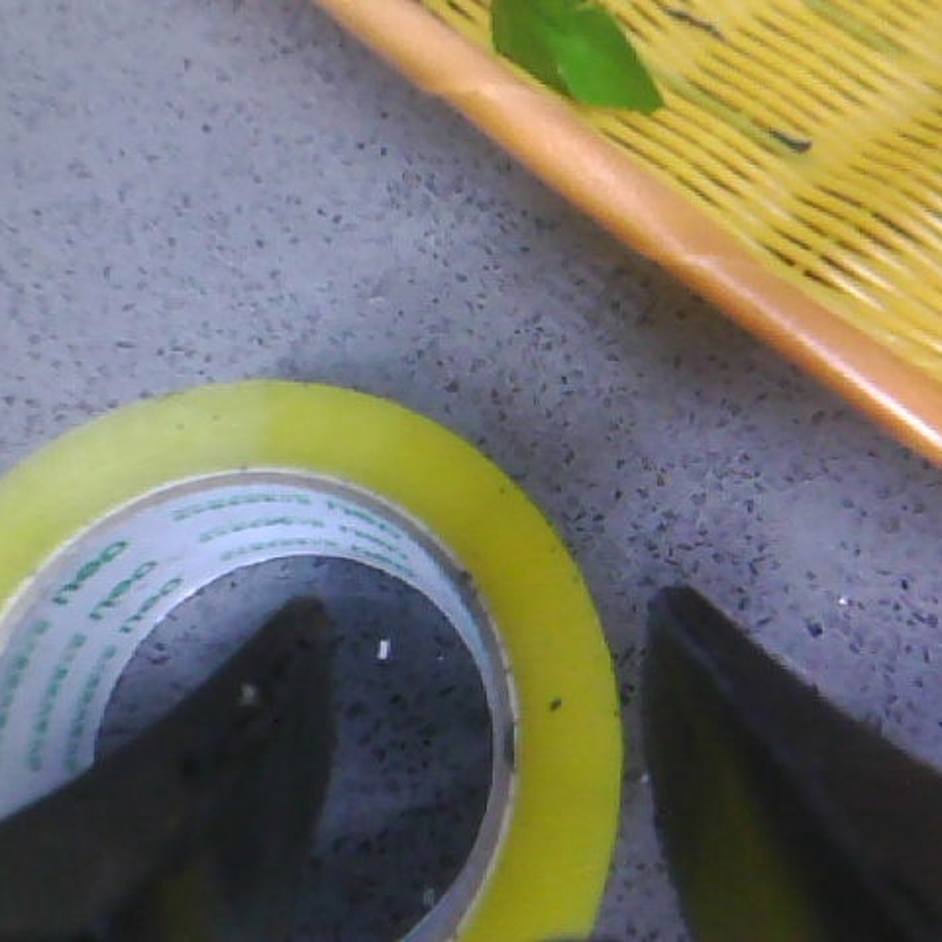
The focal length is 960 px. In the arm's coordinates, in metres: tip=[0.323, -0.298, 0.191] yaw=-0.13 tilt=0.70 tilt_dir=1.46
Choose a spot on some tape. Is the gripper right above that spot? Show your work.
Tape: pixel (205, 481)
Going straight down, the gripper lands at: (477, 718)
Error right in the image ≈ -0.044 m
Error up in the image ≈ 0.035 m
Image right, in the arm's axes = (cos(yaw), sin(yaw)) = (cos(-0.13), sin(-0.13)) = (0.992, -0.130)
Image up, in the arm's axes = (-sin(yaw), cos(yaw)) = (0.130, 0.992)
Move = error right * image right + error up * image up = -0.044 * (0.992, -0.130) + 0.035 * (0.130, 0.992) = (-0.039, 0.040) m
New position = tip + move = (0.323, -0.298) + (-0.039, 0.040) = (0.284, -0.258) m
Length of the move = sqrt((-0.039)^2 + 0.040^2) = 0.056 m
Lined up (within 0.02 m)? 0.056 >= 0.02, so no
